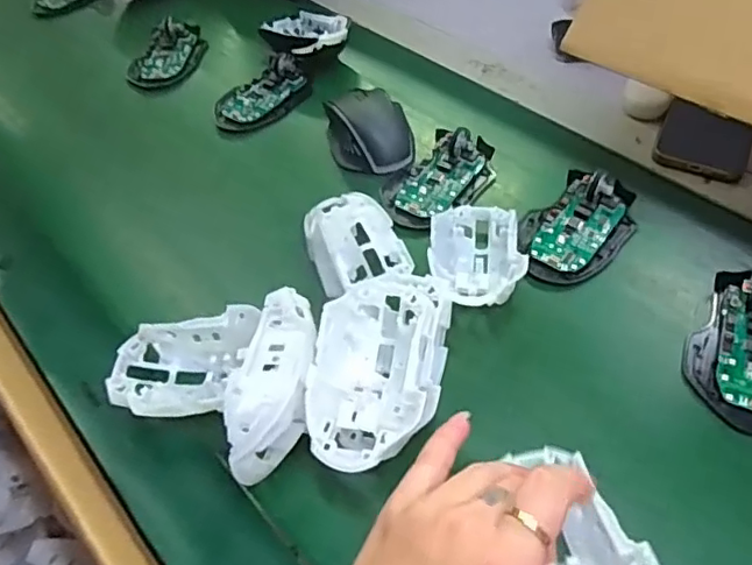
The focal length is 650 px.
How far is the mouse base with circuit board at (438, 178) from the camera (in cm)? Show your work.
Endpoints: (481, 136), (396, 225)
True size: about 10.5 cm
Apparent size = sqrt((481 - 396)^2 + (225 - 136)^2) = 123 px
Depth = focal length * true size / apparent size = 650 * 10.5 / 123 = 55.5 cm
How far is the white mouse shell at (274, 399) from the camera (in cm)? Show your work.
Endpoints: (278, 289), (257, 483)
True size: about 11.5 cm
Apparent size = sqrt((278 - 257)^2 + (483 - 289)^2) = 195 px
Depth = focal length * true size / apparent size = 650 * 11.5 / 195 = 38.3 cm
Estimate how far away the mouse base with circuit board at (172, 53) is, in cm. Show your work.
Endpoints: (193, 24), (145, 91)
True size: about 9.2 cm
Apparent size = sqrt((193 - 145)^2 + (91 - 24)^2) = 82 px
Depth = focal length * true size / apparent size = 650 * 9.2 / 82 = 72.9 cm
